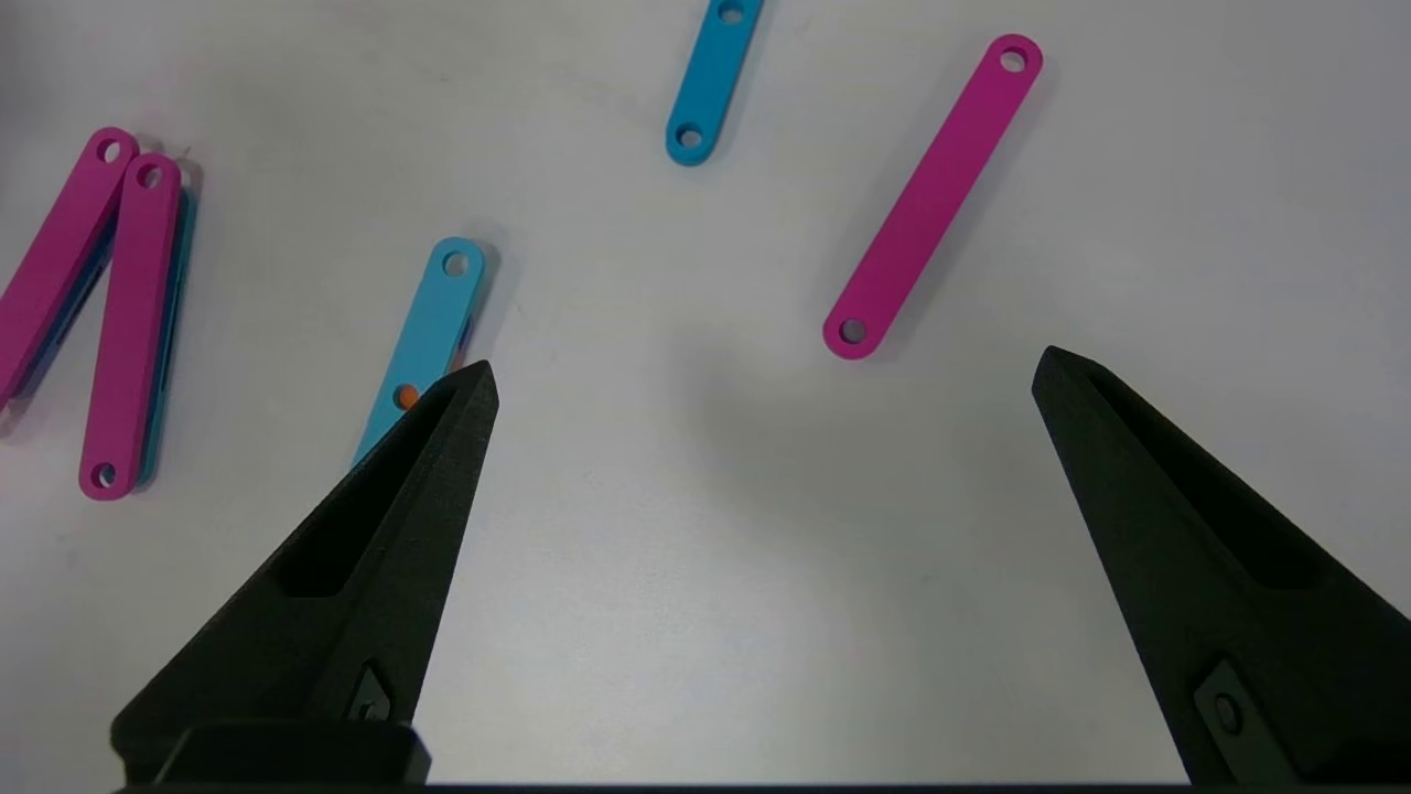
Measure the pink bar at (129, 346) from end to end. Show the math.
Actual size ≈ 12.9 cm
Edges: (106, 499), (158, 155)
Size in the image = √((158 - 106)² + (499 - 155)²) = 348 px
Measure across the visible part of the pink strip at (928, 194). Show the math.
Actual size ≈ 1.9 cm
Edges: (908, 182), (956, 211)
Size in the image = √((956 - 908)² + (211 - 182)²) = 56 px
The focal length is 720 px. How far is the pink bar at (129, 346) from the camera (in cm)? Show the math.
Depth = focal length · actual size / size in the image = 720 · 12.9 / 348 = 26.7 cm
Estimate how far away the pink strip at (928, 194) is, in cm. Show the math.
Depth = focal length · actual size / size in the image = 720 · 1.9 / 56 = 24.4 cm
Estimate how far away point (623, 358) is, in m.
0.258
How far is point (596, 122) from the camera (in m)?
0.269
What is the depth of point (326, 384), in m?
0.264
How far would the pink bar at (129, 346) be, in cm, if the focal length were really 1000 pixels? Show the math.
Depth = focal length · actual size / size in the image = 1000 · 12.9 / 348 = 37.1 cm
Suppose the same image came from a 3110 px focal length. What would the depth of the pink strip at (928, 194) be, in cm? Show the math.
Depth = focal length · actual size / size in the image = 3110 · 1.9 / 56 = 105.5 cm
